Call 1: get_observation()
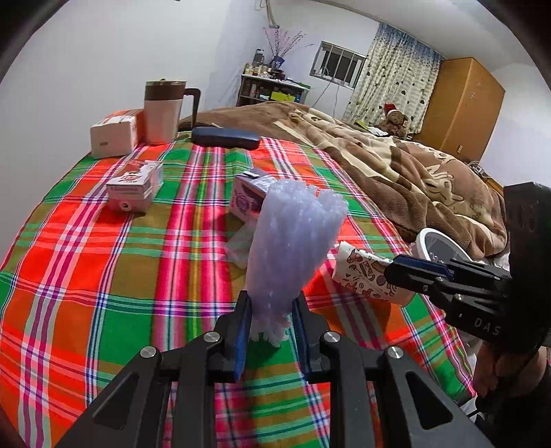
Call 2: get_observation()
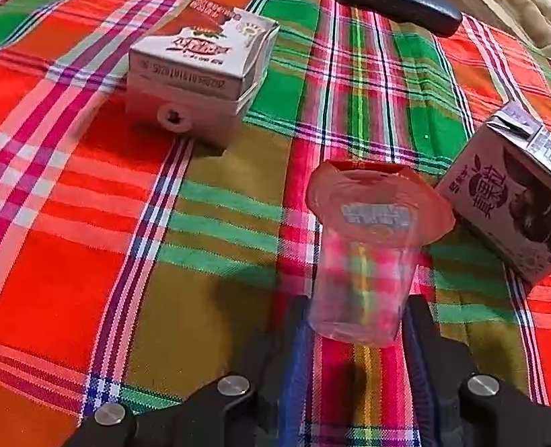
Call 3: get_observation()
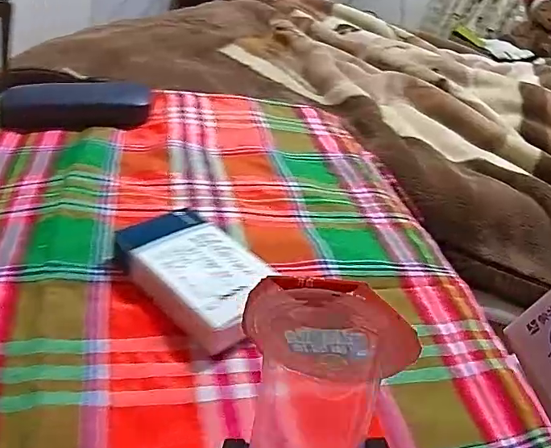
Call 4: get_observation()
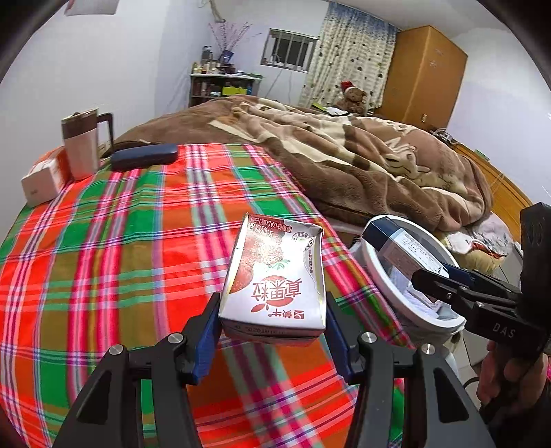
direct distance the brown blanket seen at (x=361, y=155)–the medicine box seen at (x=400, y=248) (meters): 0.784
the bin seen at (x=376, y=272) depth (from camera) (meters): 0.253
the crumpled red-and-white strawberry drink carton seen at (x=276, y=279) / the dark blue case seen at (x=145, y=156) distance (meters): 0.390
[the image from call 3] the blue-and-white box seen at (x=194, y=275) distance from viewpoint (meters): 0.250
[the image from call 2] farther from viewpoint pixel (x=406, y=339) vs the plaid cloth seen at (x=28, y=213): plaid cloth seen at (x=28, y=213)
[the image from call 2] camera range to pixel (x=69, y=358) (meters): 0.112
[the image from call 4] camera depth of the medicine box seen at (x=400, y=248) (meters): 0.159
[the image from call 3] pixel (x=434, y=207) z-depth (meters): 0.557
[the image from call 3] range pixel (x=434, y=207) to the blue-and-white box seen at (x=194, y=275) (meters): 0.384
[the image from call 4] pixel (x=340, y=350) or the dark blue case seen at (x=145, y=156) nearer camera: pixel (x=340, y=350)
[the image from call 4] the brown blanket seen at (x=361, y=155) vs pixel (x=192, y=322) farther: brown blanket seen at (x=361, y=155)
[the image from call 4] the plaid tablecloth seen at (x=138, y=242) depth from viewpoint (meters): 0.216
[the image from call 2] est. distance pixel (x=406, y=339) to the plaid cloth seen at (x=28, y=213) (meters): 0.138
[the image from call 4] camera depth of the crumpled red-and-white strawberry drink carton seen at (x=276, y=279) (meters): 0.106
